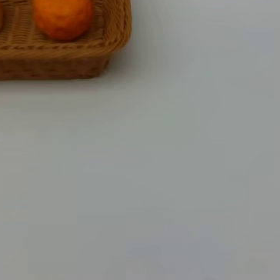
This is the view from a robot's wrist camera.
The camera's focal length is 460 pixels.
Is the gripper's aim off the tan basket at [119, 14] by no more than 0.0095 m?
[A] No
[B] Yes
[A]
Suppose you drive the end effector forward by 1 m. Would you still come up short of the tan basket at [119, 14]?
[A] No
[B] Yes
[A]
